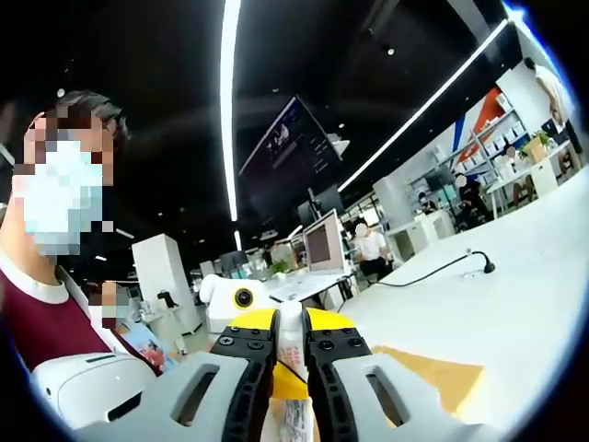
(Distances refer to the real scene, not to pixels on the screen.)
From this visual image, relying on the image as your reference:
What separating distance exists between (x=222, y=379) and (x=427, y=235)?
4191 millimetres

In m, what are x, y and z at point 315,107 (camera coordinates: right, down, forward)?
(0.411, -1.941, 2.856)

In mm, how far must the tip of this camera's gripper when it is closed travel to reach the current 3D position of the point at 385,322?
359

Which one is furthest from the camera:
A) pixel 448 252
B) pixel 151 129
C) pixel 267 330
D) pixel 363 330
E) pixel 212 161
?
pixel 212 161

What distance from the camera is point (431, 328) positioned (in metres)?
0.243

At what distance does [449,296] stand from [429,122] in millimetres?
5431

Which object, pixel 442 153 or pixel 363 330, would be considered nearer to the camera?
pixel 363 330

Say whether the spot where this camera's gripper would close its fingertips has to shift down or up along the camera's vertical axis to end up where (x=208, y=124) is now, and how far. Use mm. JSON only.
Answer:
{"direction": "up", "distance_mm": 1476}

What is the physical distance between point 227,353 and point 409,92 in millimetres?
4436

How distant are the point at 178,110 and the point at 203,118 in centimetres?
41.4

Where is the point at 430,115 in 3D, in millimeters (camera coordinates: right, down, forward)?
(3515, -2693, 3409)

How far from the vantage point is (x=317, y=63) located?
6.707 ft

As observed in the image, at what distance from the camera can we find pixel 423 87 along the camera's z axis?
2.519 m

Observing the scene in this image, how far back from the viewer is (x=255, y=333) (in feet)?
0.256

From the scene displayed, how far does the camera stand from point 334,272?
70.7 cm

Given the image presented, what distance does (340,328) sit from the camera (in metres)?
0.081

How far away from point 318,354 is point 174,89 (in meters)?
2.757

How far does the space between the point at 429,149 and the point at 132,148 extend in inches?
264.69

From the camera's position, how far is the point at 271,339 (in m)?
0.076

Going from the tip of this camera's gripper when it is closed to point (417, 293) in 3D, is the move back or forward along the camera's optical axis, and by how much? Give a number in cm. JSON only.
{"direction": "forward", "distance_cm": 30.0}

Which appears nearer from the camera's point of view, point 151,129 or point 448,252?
point 448,252

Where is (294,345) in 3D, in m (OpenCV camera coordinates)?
(0.002, 0.074, 0.100)

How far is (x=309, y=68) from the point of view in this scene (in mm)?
2125

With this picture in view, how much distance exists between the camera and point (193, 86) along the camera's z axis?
1.757 metres

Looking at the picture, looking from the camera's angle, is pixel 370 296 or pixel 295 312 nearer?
pixel 295 312

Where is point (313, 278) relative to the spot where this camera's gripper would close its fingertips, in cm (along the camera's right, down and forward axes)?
(8.2, 17.9, 65.5)

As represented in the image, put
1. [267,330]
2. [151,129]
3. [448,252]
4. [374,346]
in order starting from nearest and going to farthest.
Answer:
1. [267,330]
2. [374,346]
3. [448,252]
4. [151,129]
